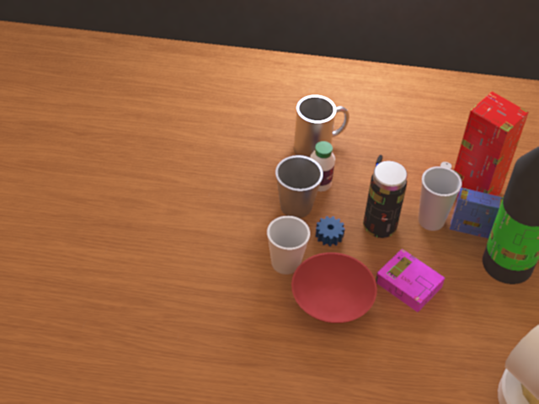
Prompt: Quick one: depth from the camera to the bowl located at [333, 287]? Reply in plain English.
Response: Estimated at 5.1 feet.

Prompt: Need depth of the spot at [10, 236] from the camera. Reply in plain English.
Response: 5.3 feet from the camera.

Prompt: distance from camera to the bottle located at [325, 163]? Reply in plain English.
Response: Maybe 5.4 feet.

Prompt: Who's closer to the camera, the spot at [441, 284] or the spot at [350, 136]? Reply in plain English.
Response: The spot at [441, 284] is nearer the lens.

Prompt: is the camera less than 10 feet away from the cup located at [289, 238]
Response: yes

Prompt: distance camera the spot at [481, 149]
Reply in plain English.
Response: It's roughly 5.2 feet from the lens.

